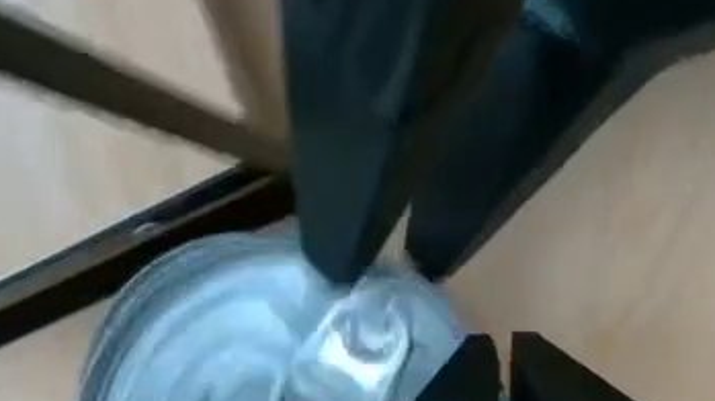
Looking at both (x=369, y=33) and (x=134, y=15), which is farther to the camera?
(x=134, y=15)

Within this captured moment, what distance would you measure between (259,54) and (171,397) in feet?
0.329

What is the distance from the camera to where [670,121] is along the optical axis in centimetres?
16.2

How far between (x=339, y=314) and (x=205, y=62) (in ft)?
0.216

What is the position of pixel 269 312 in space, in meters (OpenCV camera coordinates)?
(-0.018, 0.024, 0.143)

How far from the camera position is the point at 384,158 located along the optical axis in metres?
0.091

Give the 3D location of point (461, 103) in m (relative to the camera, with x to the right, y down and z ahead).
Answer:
(0.014, -0.013, 0.089)

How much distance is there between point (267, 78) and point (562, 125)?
105 millimetres

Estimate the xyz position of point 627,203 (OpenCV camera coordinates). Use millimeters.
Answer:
(69, 1, 163)

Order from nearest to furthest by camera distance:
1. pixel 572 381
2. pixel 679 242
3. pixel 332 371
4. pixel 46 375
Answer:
pixel 572 381, pixel 332 371, pixel 679 242, pixel 46 375

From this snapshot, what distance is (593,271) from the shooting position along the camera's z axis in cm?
16.3

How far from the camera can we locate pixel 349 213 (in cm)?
10.0

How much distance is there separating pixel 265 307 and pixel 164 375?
0.027 m

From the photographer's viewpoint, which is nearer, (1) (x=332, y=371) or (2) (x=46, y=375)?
(1) (x=332, y=371)

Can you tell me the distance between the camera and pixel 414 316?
135mm

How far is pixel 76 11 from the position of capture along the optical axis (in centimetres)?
16.5

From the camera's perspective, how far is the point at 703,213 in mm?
157

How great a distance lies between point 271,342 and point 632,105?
106 millimetres

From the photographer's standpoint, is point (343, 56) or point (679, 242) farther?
point (679, 242)

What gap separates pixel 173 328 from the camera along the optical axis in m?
0.149

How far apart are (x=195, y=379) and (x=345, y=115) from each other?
79 millimetres

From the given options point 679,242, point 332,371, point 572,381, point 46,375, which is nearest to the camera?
point 572,381

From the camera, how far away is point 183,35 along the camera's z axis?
15.9cm
